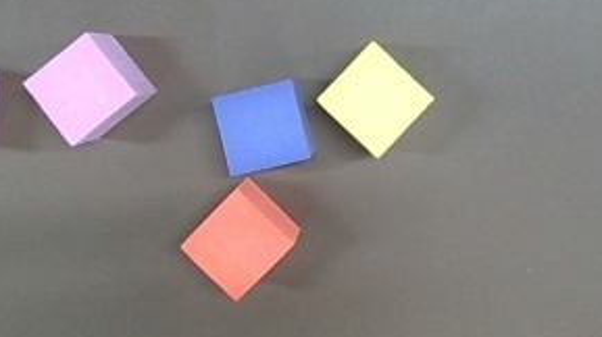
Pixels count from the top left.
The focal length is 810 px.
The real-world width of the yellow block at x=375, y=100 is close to 6.1 cm.
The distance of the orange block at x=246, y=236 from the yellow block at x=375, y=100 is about 13.7 cm.
